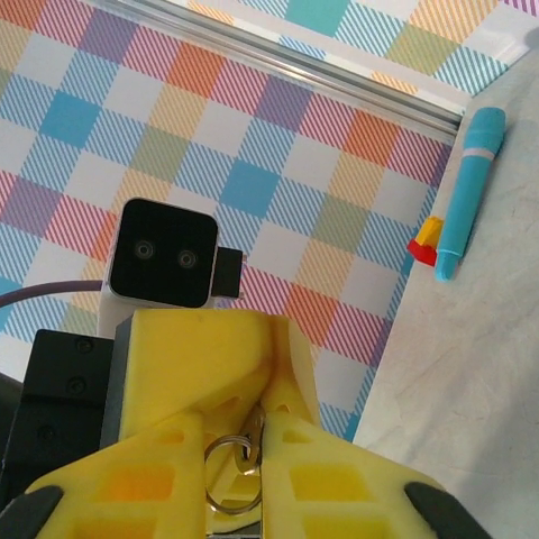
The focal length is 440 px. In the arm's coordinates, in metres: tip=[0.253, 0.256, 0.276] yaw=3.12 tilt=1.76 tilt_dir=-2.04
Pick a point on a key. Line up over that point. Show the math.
Key: pixel (231, 456)
Spot straight below the gripper: (231, 437)
Offset right in the image ≈ -0.005 m
Offset up in the image ≈ 0.002 m
Image right, in the arm's axes = (cos(yaw), sin(yaw)) = (cos(3.12), sin(3.12)) = (-1.000, 0.022)
Image up, in the arm's axes = (-sin(yaw), cos(yaw)) = (-0.022, -1.000)
Move = offset right × image right + offset up × image up = -0.005 × (-1.000, 0.022) + 0.002 × (-0.022, -1.000) = (0.005, -0.002) m
Goal = tip + move = (0.253, 0.256) + (0.005, -0.002) = (0.258, 0.254) m
Distance to move = √(0.005² + (-0.002)²) = 0.005 m
Lined up already (within 0.02 m)? 0.005 < 0.02, so yes
